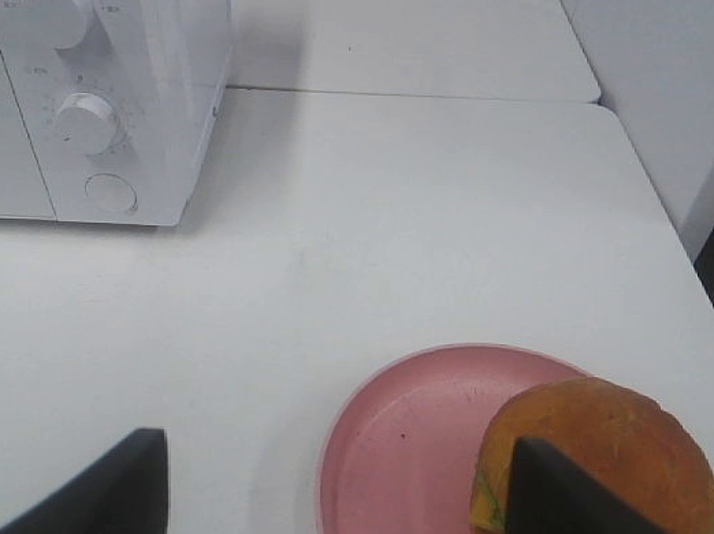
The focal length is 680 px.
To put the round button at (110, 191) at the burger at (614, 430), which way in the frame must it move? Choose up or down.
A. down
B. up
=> A. down
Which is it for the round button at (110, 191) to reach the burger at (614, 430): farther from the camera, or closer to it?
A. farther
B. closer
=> B. closer
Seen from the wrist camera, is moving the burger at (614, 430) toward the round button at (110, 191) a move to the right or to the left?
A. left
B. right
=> A. left
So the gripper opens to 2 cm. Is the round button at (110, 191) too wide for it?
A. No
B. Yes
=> B. Yes
